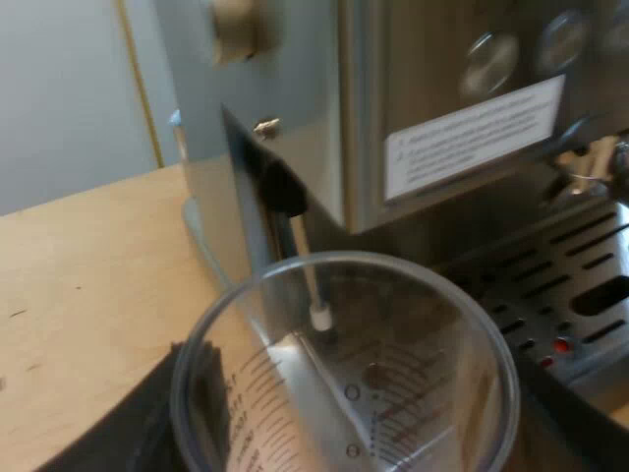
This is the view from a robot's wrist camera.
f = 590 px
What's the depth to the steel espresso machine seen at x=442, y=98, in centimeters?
The estimated depth of the steel espresso machine seen at x=442, y=98 from the camera is 17.9 centimeters.
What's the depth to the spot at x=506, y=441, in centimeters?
The estimated depth of the spot at x=506, y=441 from the camera is 9.3 centimeters.
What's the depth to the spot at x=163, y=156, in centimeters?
The estimated depth of the spot at x=163, y=156 from the camera is 105.6 centimeters.
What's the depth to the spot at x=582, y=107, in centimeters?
The estimated depth of the spot at x=582, y=107 from the camera is 21.3 centimeters.
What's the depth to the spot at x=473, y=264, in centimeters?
The estimated depth of the spot at x=473, y=264 from the camera is 42.4 centimeters.
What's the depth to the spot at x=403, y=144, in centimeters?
The estimated depth of the spot at x=403, y=144 from the camera is 18.2 centimeters.
